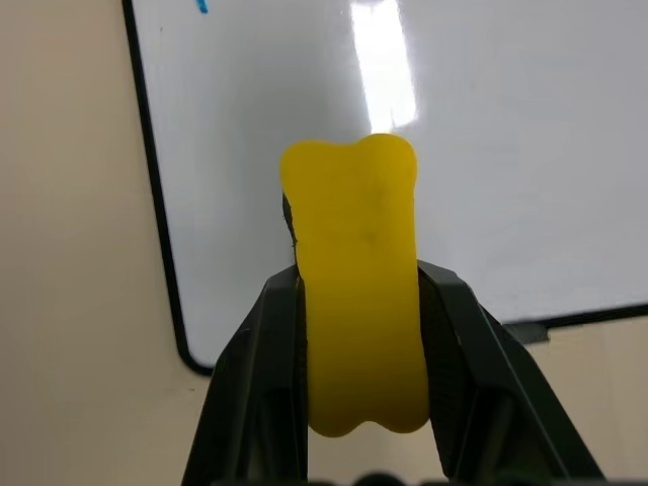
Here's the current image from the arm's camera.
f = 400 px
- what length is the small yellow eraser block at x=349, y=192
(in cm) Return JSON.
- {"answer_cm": 5.6}
